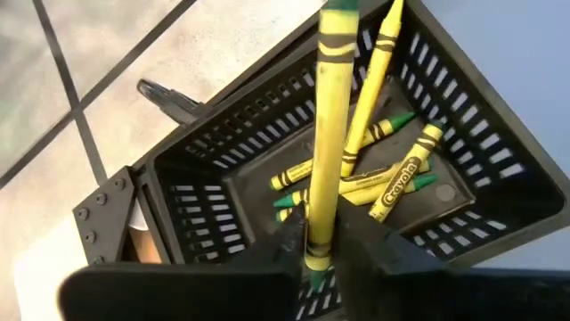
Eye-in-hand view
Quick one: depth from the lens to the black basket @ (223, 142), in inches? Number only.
6.5

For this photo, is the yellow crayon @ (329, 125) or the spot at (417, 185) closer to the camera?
yellow crayon @ (329, 125)

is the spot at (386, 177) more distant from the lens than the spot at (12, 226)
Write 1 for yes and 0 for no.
0

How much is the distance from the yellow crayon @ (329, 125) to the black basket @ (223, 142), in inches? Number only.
4.1

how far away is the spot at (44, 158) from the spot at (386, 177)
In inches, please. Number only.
80.8

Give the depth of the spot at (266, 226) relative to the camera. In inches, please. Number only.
7.0

